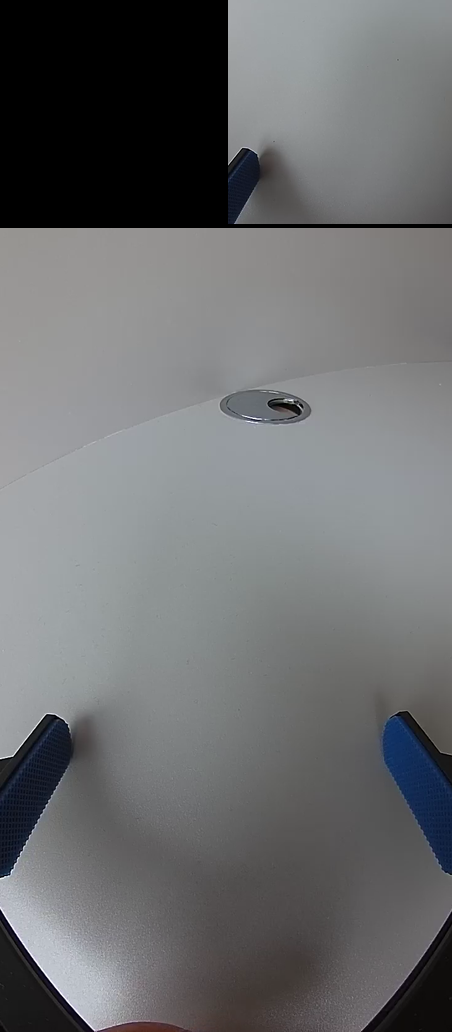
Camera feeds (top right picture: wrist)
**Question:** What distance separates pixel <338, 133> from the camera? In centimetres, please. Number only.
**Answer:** 12.8

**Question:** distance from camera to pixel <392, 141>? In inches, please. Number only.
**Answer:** 4.9

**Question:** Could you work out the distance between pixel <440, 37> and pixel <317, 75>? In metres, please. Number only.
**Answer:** 0.082

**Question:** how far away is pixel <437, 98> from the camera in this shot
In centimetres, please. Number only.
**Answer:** 13.2

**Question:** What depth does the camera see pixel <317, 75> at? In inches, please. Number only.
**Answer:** 5.8

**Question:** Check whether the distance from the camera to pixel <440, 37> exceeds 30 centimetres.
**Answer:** No

